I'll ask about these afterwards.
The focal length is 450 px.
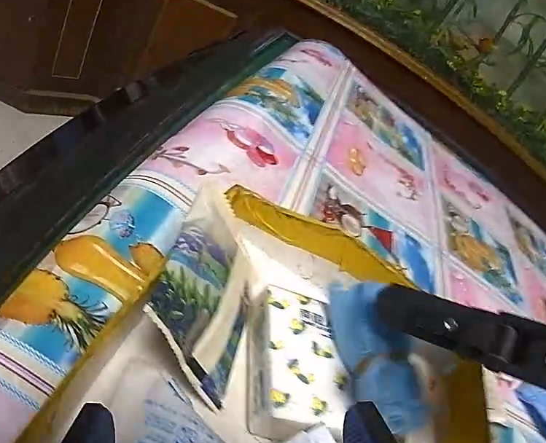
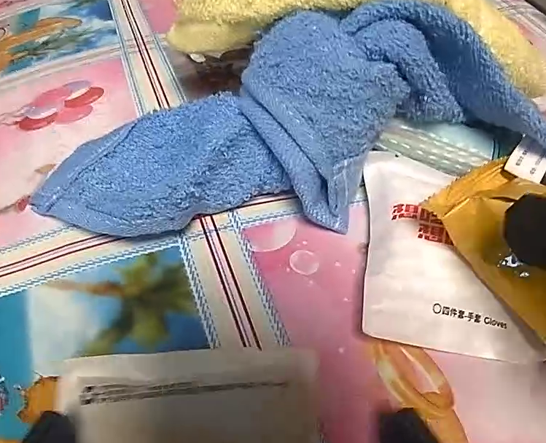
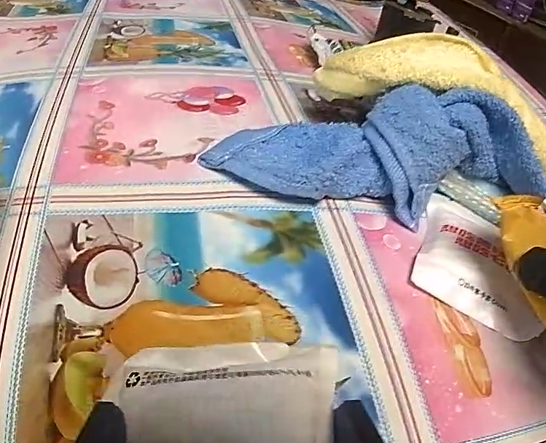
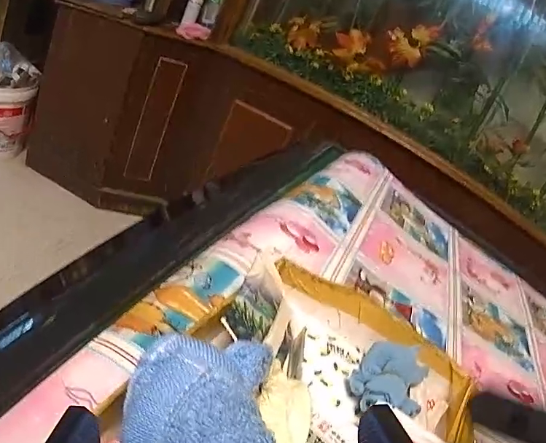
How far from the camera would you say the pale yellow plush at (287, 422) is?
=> about 20.2 centimeters
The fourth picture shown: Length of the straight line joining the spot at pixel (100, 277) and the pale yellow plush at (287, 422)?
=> about 16.8 centimeters
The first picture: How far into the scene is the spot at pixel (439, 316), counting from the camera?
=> about 16.4 centimeters
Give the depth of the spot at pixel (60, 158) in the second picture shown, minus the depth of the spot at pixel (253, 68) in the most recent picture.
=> -126.4 centimeters
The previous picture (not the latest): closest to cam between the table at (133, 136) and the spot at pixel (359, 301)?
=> the spot at pixel (359, 301)
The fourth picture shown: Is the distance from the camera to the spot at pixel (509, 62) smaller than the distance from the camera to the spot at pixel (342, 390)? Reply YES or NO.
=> NO
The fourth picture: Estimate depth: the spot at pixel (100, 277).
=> about 29.3 centimeters
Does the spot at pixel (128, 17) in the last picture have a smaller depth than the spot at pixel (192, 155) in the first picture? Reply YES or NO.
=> NO
